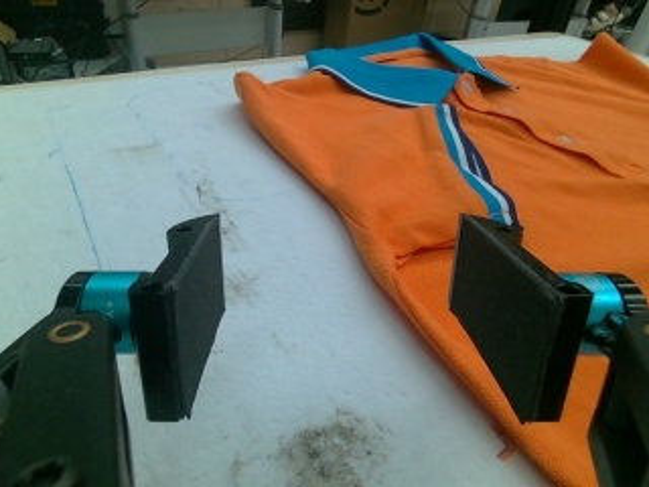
- range to the point at (x=347, y=205): 216 mm
- the folded sleeve located at (x=437, y=218) depth value: 210 mm
- farther target (the point at (x=408, y=412), the point at (x=37, y=270)): the point at (x=37, y=270)
- camera-nearest of the point at (x=252, y=252) and the point at (x=534, y=419): the point at (x=534, y=419)
- depth to the point at (x=3, y=167): 227 mm
- distance between the folded sleeve located at (x=437, y=218) and the point at (x=252, y=252): 88 mm
- viewer distance to the point at (x=566, y=207): 248 mm
